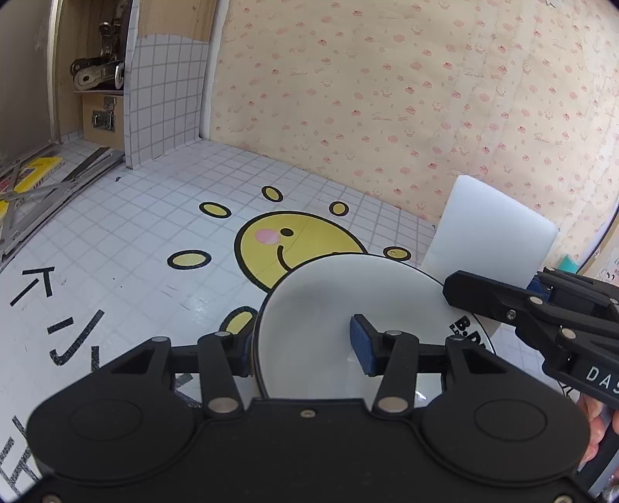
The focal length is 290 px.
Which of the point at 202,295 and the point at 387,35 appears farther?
the point at 387,35

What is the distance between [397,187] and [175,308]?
276mm

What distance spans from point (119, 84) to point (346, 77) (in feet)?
0.840

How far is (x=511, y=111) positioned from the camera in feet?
0.710

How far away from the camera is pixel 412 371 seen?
7.2 centimetres

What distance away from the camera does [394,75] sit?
0.255m

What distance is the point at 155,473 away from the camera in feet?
0.113

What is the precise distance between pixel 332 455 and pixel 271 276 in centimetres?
17.3

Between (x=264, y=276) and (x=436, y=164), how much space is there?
22.8cm

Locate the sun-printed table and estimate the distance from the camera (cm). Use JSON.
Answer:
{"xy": [135, 239], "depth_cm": 20.7}

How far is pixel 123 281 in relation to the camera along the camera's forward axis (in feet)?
0.568

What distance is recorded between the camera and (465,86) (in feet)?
0.745

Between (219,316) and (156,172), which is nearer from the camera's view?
(219,316)

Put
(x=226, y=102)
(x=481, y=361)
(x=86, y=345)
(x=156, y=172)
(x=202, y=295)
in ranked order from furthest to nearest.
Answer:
(x=226, y=102)
(x=156, y=172)
(x=202, y=295)
(x=86, y=345)
(x=481, y=361)

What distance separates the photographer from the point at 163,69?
0.853 feet

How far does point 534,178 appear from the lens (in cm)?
23.9

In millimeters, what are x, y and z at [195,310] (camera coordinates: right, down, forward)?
(-72, 36, 174)

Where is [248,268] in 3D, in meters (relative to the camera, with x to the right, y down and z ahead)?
(-0.045, 0.010, 0.215)
